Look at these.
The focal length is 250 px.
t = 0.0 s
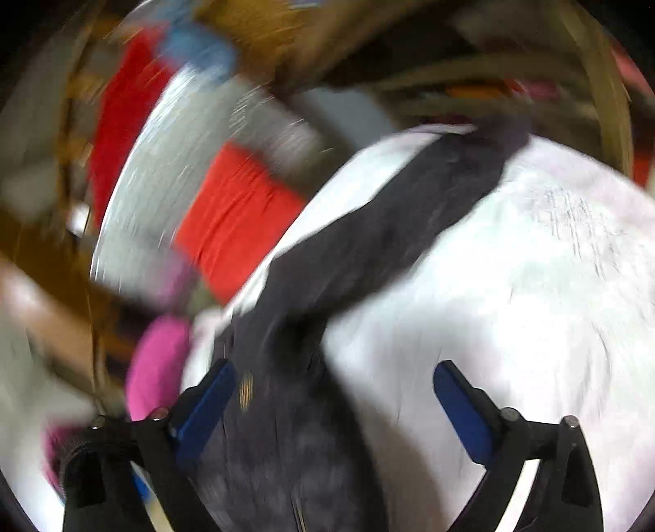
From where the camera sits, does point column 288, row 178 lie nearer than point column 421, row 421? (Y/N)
N
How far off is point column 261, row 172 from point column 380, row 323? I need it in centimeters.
approximately 65 centimeters
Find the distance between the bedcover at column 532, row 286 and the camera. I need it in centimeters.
approximately 12 centimeters
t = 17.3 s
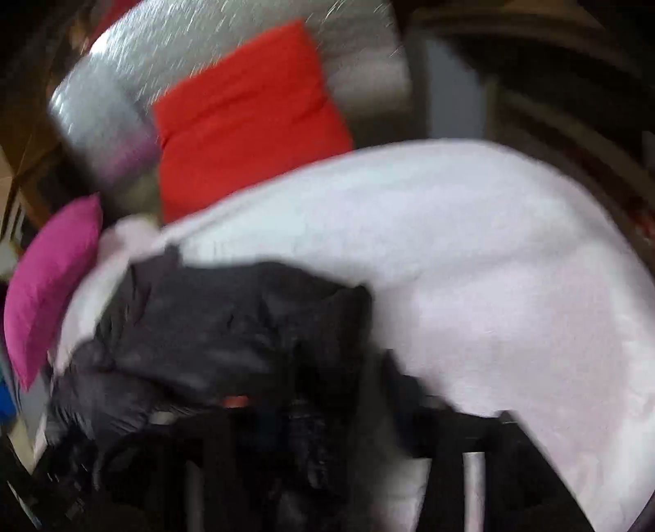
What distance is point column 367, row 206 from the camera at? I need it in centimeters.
approximately 23 centimeters
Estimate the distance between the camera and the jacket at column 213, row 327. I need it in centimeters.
approximately 16 centimeters
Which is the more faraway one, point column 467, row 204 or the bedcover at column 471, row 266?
point column 467, row 204
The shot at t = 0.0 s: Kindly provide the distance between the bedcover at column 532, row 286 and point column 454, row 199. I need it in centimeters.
approximately 11 centimeters
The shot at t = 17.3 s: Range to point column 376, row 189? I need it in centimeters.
approximately 24 centimeters
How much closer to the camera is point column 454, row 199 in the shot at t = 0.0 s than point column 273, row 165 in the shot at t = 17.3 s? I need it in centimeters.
17 centimeters
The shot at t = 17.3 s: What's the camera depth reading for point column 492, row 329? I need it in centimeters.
approximately 12 centimeters
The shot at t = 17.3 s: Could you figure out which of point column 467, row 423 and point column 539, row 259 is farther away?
point column 539, row 259
